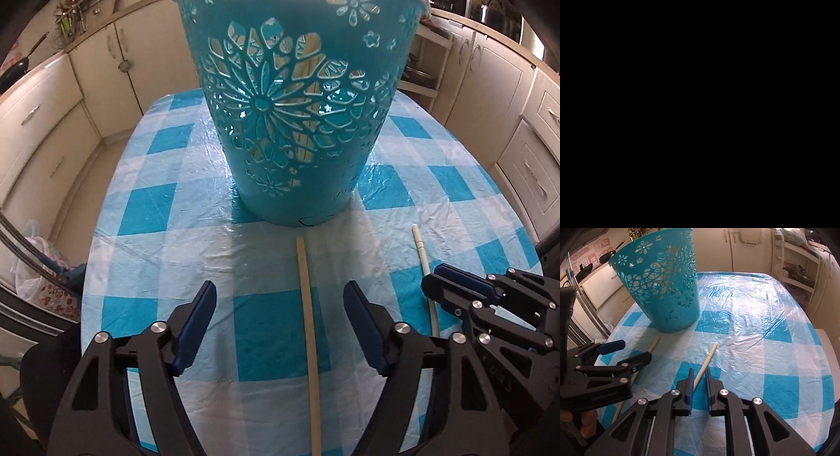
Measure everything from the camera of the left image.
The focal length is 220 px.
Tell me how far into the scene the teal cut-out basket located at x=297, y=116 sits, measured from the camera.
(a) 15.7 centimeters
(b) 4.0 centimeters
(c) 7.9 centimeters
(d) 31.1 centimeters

(c) 7.9 centimeters

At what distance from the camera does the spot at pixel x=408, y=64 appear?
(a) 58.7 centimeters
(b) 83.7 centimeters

(a) 58.7 centimeters

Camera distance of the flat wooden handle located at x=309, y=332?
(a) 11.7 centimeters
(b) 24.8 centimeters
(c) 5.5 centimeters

(a) 11.7 centimeters

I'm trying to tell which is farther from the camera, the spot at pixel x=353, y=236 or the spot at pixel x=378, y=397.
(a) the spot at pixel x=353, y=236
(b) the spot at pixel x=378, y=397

(a) the spot at pixel x=353, y=236

